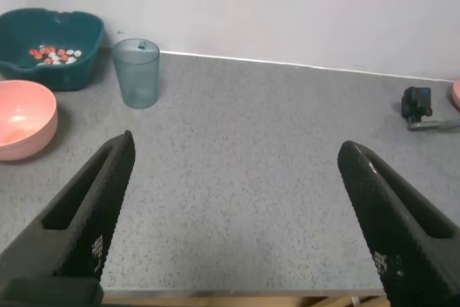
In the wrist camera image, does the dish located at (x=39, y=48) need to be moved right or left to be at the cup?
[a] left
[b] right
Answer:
b
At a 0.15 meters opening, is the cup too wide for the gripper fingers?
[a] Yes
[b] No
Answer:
b
